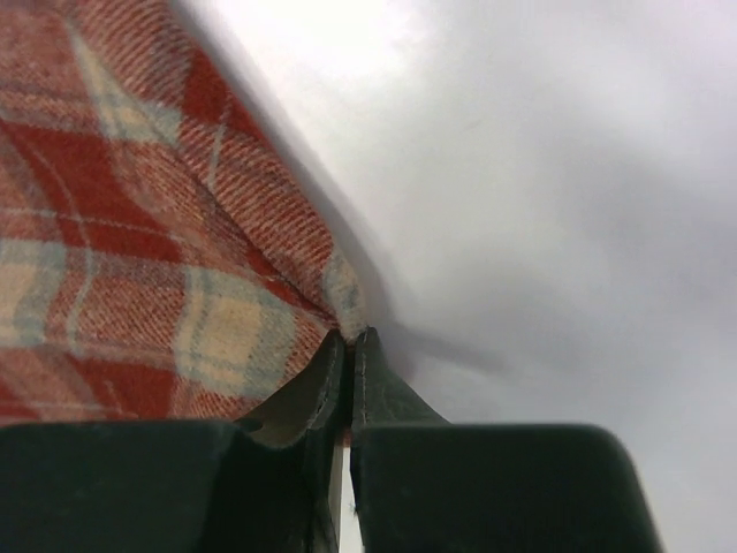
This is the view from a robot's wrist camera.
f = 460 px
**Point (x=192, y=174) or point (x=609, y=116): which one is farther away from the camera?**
The farther one is point (x=192, y=174).

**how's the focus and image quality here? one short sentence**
The image is somewhat soft and grainy, but the main subject is still easy to make out.

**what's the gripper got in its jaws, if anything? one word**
Fabric

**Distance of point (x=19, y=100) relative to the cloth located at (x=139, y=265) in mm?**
That's roughly 61 mm.

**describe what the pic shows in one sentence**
A dark gripper pinches the edge of a red, orange and cream plaid cloth over a plain white surface.

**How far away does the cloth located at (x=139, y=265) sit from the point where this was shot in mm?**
The cloth located at (x=139, y=265) sits about 156 mm away.

